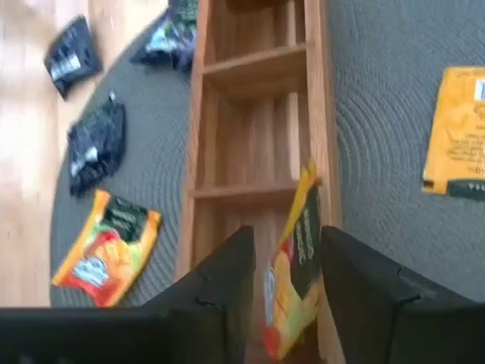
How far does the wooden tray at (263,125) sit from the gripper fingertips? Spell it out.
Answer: Twelve centimetres.
